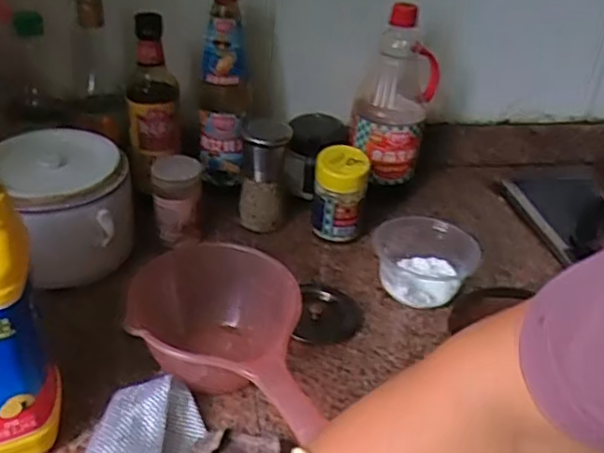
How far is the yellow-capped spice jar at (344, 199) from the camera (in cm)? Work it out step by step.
Edges: (346, 144), (329, 242)
Real size ≈ 12.3 cm
Apparent size = √((346 − 329)² + (242 − 144)²) = 99 px
Focal length ≈ 630 px
Depth = focal length × real size ÷ apparent size = 630 × 12.3 ÷ 99 = 78.3 cm
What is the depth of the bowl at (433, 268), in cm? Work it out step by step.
Edges: (374, 252), (481, 252)
Real size ≈ 12.4 cm
Apparent size = 481 − 374 = 107 px
Depth = focal length × real size ÷ apparent size = 630 × 12.4 ÷ 107 = 73.0 cm
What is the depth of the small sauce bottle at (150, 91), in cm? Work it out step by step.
Edges: (138, 11), (149, 193)
Real size ≈ 22.3 cm
Apparent size = √((149 − 138)² + (193 − 11)²) = 182 px
Depth = focal length × real size ÷ apparent size = 630 × 22.3 ÷ 182 = 77.2 cm
